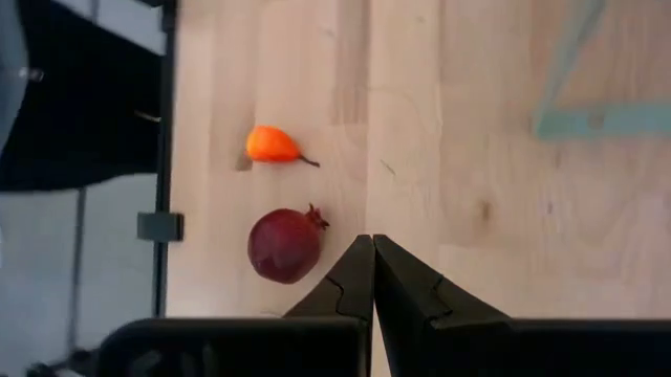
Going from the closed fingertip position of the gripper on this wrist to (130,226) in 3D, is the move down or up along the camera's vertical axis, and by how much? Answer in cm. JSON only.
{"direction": "down", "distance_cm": 14.1}

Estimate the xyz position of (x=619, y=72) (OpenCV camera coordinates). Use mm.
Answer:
(137, -57, 163)

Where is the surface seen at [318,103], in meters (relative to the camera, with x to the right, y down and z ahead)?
(-0.013, -0.061, 0.234)

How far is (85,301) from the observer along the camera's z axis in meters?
1.62

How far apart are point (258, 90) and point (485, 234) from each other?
0.19m

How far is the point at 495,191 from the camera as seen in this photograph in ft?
0.60

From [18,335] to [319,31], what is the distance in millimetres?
2589

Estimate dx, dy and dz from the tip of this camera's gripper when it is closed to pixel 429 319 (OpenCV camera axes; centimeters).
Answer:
(0.5, 0.3, -5.2)

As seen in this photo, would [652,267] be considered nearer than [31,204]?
Yes

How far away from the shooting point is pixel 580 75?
6.67 inches

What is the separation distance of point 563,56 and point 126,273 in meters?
1.75

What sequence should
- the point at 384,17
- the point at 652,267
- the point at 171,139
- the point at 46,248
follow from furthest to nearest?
1. the point at 46,248
2. the point at 171,139
3. the point at 384,17
4. the point at 652,267

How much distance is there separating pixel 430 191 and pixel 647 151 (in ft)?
0.33

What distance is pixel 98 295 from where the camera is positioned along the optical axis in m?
1.58

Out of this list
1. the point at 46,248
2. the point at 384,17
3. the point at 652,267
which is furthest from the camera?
the point at 46,248

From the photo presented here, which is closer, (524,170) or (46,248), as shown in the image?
(524,170)

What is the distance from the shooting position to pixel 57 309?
67.56 inches

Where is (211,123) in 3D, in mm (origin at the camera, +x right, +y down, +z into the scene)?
(-104, -56, 277)

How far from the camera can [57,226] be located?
165.1 centimetres

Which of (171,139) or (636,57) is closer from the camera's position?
(636,57)

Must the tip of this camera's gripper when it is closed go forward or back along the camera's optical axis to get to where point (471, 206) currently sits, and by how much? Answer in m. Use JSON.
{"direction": "forward", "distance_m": 0.079}

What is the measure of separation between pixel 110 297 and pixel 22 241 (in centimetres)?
75.8

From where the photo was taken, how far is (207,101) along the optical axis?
281 millimetres

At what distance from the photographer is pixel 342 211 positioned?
22.2cm

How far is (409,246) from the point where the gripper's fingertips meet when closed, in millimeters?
99

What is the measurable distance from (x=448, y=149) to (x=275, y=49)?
0.15 m

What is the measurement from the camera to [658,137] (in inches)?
6.14
